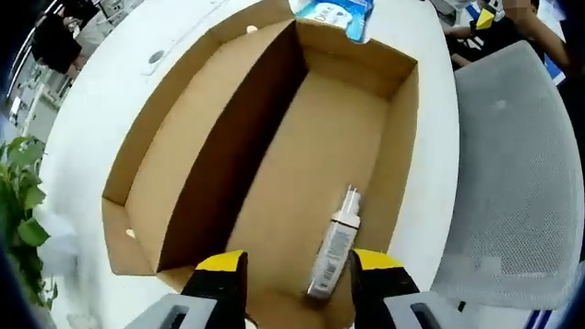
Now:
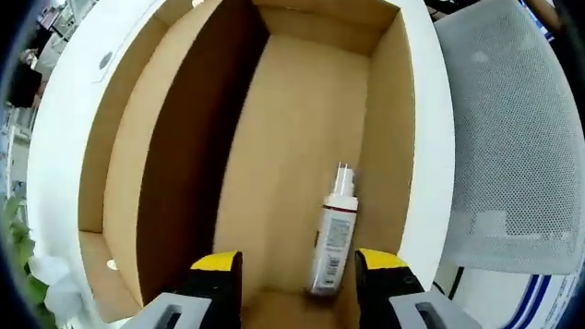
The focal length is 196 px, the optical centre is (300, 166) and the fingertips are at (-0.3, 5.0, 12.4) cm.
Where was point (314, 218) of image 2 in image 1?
[322, 229]
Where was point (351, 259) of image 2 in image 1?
[347, 267]
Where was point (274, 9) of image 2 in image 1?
[315, 50]
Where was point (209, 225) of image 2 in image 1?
[231, 219]
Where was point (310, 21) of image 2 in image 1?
[343, 64]
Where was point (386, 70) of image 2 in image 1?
[399, 115]
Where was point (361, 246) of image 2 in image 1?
[356, 249]
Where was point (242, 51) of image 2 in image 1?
[284, 81]
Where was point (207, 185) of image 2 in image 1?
[237, 185]
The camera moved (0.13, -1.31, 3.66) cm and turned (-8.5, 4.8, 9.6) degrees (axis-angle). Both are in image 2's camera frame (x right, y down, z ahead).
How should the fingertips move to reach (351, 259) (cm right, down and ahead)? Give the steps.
Same point in image 1: (347, 267)
Lens distortion: too large to triangulate
Depth by eye ≈ 14.6 cm
Right of the camera ≈ 4.2 cm
Down from the camera ≈ 7.7 cm
From the fingertips = (right, down, depth) - fingertips = (4.2, 7.7, 14.6) - (-0.3, 5.0, 12.4) = (4.5, 2.7, 2.2) cm
Between the fingers? no
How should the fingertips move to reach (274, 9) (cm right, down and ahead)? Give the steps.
Same point in image 1: (315, 50)
Lens distortion: too large to triangulate
Depth by eye ≈ 15.4 cm
Right of the camera ≈ -2.7 cm
Down from the camera ≈ -16.4 cm
From the fingertips = (right, down, depth) - fingertips = (-2.7, -16.4, 15.4) - (-0.3, 5.0, 12.4) = (-2.4, -21.4, 3.0) cm
Between the fingers? no
